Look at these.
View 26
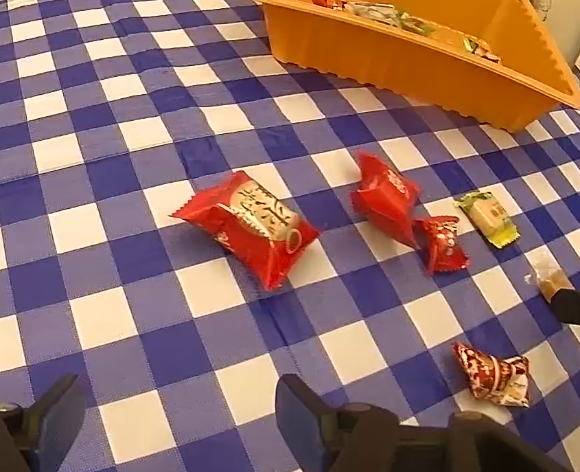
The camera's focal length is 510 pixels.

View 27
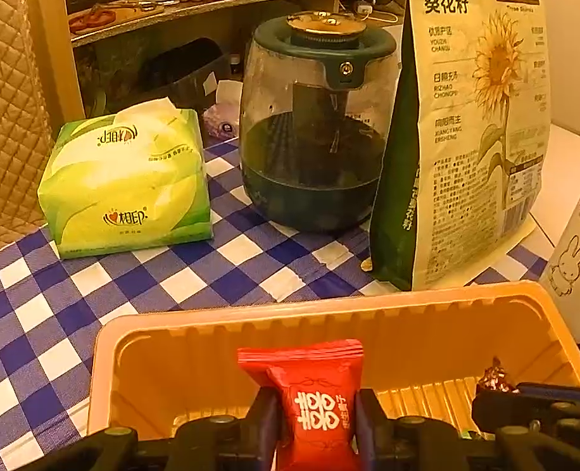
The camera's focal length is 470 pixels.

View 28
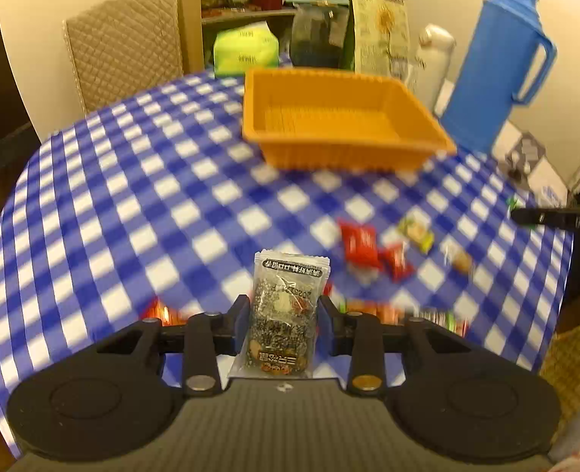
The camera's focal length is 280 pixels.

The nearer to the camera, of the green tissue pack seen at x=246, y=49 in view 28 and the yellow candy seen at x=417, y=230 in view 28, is the yellow candy.
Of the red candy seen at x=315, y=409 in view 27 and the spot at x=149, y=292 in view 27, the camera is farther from the spot at x=149, y=292 in view 27.
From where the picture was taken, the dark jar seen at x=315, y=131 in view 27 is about 32.1 centimetres away.
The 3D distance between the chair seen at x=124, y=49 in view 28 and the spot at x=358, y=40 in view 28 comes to 82.4 centimetres.
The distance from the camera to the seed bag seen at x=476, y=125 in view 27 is 30.4 centimetres.
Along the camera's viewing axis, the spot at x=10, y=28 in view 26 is 35.4 centimetres out.
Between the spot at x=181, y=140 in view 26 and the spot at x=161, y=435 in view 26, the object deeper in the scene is the spot at x=181, y=140 in view 26.
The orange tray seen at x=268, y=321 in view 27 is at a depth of 24.9 centimetres.
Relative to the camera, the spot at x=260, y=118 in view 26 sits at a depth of 33.3 centimetres.
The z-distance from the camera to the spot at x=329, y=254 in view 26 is 28.1 centimetres.
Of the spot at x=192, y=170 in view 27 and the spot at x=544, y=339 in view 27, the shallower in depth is the spot at x=544, y=339 in view 27.
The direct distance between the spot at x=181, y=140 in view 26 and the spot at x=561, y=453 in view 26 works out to 29.1 centimetres.
